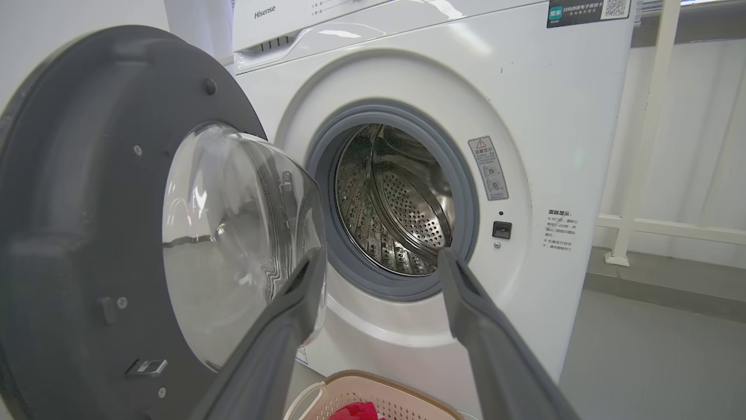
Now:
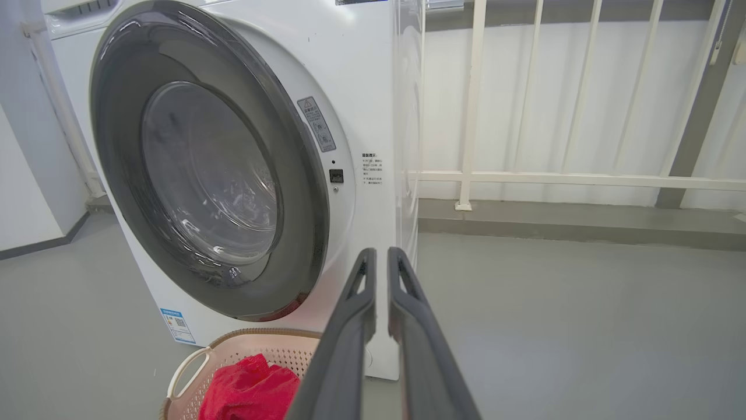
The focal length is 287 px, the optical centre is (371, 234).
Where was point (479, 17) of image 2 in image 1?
[667, 33]
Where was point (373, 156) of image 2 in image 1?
[565, 215]
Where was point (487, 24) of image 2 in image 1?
[676, 41]
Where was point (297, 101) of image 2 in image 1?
[468, 141]
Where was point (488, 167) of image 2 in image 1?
[656, 213]
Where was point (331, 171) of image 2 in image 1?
[495, 224]
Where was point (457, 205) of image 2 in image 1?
[608, 257]
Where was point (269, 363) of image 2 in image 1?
[378, 414]
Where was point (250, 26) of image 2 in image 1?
[430, 58]
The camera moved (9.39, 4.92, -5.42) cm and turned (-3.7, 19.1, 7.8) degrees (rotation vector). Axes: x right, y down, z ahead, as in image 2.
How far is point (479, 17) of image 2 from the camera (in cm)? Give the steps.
In image 1: (667, 33)
Lens distortion: too large to triangulate
Estimated depth ≈ 104.3 cm
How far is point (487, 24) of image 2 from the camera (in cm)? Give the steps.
In image 1: (676, 41)
Lens distortion: too large to triangulate
Estimated depth ≈ 113.1 cm
